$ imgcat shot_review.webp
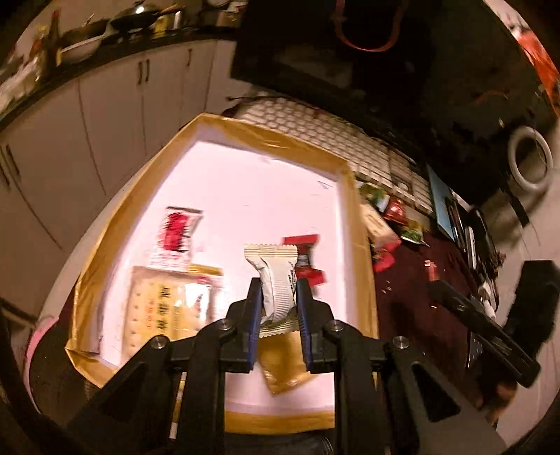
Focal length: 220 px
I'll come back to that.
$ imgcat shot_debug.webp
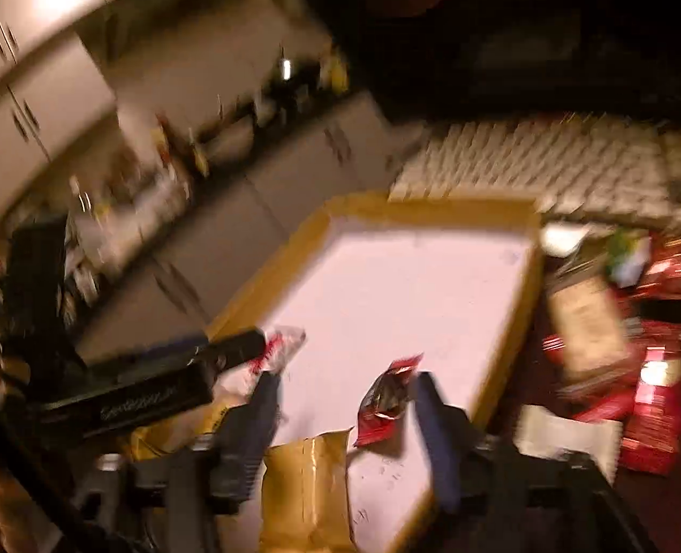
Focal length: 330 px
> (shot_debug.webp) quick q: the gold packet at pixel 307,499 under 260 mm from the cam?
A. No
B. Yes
B
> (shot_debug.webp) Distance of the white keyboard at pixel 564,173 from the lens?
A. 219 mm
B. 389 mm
A
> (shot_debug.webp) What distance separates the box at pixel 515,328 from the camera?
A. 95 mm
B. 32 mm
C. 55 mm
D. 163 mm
D
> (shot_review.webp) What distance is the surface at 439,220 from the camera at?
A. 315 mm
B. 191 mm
A
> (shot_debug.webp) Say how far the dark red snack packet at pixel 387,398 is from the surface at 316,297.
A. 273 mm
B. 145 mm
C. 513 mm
B
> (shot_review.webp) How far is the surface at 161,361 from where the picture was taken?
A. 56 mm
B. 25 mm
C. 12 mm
A
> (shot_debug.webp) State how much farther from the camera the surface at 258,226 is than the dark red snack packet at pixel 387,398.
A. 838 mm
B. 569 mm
A
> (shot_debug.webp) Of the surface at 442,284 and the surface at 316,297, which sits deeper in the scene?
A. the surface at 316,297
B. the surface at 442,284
A
